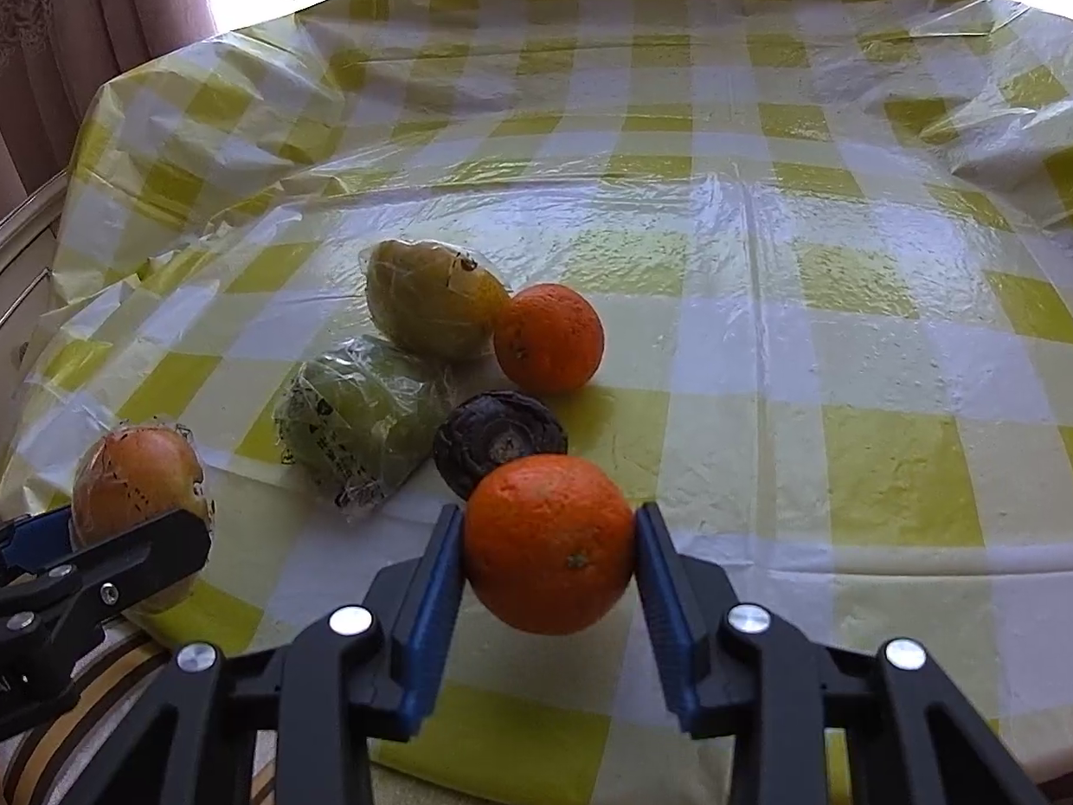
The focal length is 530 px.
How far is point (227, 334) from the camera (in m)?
0.264
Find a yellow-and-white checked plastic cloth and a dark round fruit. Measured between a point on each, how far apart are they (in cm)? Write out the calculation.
Yellow-and-white checked plastic cloth: at (908, 250), depth ≈ 23.2 cm
Dark round fruit: at (499, 426), depth ≈ 15.5 cm
Gap in the image plane ≈ 22.2 cm
Depth gap = 23.2 - 15.5 = 7.7 cm
Distance = √(gap in the image plane² + depth gap²) = √(22.2² + 7.7²) = 23.5 cm
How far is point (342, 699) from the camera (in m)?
0.060
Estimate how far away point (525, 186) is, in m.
0.327
